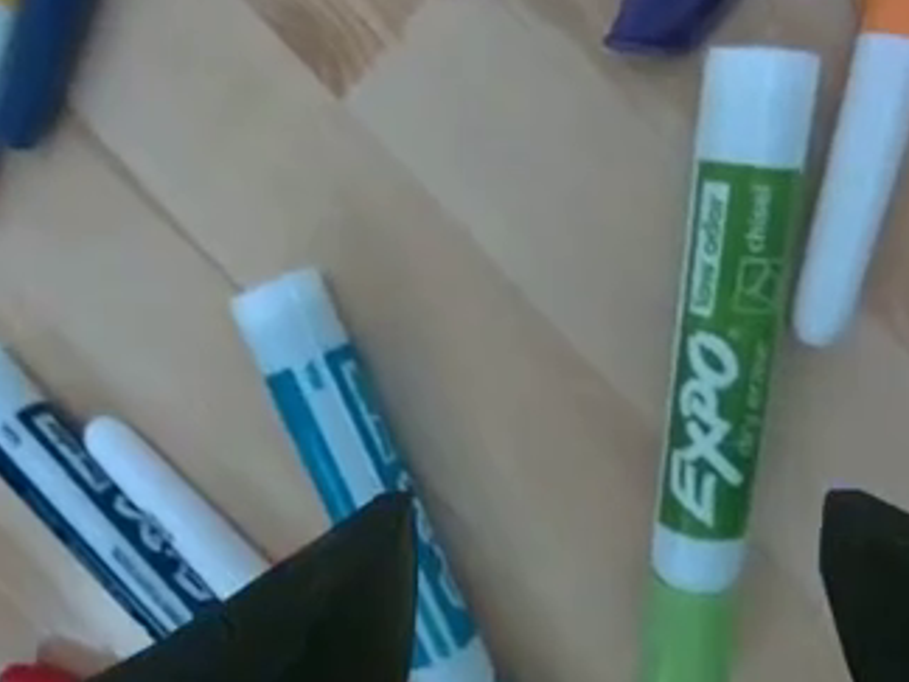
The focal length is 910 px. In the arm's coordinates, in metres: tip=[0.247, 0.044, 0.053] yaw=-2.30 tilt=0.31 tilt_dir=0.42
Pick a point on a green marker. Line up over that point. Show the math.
Green marker: pixel (714, 416)
Where the gripper would land: (676, 410)
Offset right in the picture ≈ 0.006 m
Offset up in the picture ≈ 0.000 m
Picture right, in the arm's axes = (cos(yaw), sin(yaw)) = (cos(-2.30), sin(-2.30)) = (-0.666, -0.746)
Picture up, in the arm's axes = (-sin(yaw), cos(yaw)) = (0.746, -0.666)
Move = offset right * picture right + offset up * picture up = 0.006 * (-0.666, -0.746) + 0.000 * (0.746, -0.666) = (-0.004, -0.004) m
Target = tip + move = (0.247, 0.044) + (-0.004, -0.004) = (0.243, 0.040) m
Length of the move = sqrt((-0.004)^2 + (-0.004)^2) = 0.006 m
Already lined up (within 0.02 m)? 0.006 < 0.02, so yes
